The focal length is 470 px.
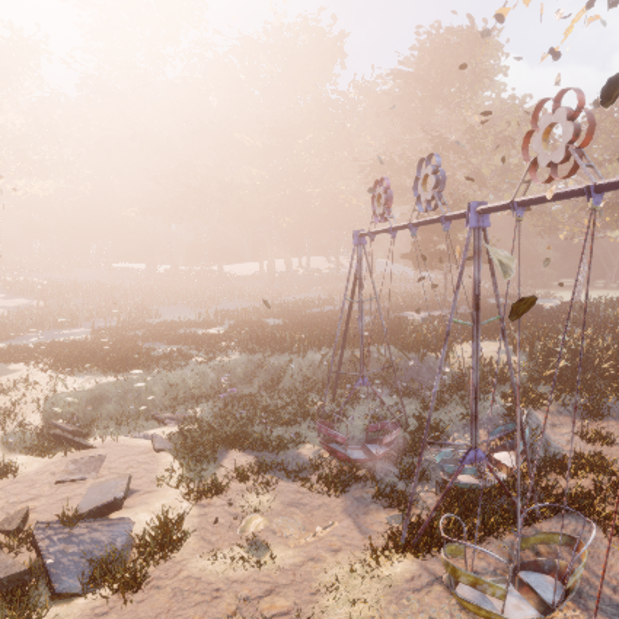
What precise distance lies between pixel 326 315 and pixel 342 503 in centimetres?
2703

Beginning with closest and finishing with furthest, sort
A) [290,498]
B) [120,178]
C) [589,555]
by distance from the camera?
[589,555], [290,498], [120,178]

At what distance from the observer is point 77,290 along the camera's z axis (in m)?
50.4

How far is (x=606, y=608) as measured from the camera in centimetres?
695

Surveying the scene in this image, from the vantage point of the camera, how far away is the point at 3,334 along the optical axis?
3175 centimetres

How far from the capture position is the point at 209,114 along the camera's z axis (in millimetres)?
63423

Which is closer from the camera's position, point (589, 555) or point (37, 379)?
point (589, 555)

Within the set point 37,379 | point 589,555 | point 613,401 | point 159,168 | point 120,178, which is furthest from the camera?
point 120,178

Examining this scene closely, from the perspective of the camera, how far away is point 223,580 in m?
7.77

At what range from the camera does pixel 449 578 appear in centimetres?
654

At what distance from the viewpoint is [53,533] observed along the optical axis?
8976 millimetres

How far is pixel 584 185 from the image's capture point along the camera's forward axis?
5.80 metres

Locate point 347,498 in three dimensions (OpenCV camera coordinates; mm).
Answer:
(905, 4529, 10756)

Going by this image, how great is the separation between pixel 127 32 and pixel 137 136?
59.1 feet

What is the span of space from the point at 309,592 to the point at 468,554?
301 cm

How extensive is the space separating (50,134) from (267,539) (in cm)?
5852

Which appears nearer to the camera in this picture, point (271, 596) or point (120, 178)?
point (271, 596)

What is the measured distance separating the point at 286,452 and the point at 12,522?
261 inches

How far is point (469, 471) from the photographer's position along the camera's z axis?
9.99 meters

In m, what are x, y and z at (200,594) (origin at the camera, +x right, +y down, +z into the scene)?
(-1.81, 4.75, 7.43)

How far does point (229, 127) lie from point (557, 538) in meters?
57.9

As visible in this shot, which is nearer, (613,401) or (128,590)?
(128,590)

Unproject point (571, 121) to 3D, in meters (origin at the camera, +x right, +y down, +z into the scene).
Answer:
(3.36, -2.38, 6.08)
